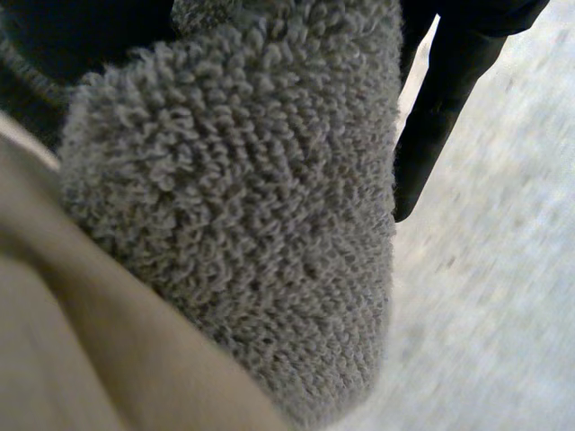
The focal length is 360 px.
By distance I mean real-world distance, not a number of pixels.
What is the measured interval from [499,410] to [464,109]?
0.424 meters

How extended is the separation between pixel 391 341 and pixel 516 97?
42.5cm

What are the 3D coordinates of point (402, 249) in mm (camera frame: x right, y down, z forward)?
(166, 51, 495)

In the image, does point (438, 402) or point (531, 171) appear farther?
point (531, 171)

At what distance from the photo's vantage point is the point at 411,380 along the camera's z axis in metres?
0.448

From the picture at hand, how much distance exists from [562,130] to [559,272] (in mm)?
219

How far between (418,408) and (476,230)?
0.249 metres

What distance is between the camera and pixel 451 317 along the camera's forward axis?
1.529ft

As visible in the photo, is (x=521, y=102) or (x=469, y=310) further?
(x=521, y=102)

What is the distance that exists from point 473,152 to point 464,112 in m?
0.067

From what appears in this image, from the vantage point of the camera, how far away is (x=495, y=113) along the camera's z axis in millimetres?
544

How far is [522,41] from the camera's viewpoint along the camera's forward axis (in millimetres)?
575

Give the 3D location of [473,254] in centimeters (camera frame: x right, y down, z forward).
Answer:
(26.1, 5.8, 48.7)

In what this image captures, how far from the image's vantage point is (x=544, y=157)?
1.709ft

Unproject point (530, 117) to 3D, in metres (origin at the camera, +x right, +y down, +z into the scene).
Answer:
(0.379, -0.147, 0.540)

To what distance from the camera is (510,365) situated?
1.464ft

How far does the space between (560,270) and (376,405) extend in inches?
12.07

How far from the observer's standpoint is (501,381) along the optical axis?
1.450ft

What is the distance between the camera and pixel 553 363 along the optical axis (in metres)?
0.444

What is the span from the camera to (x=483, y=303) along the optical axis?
18.43 inches
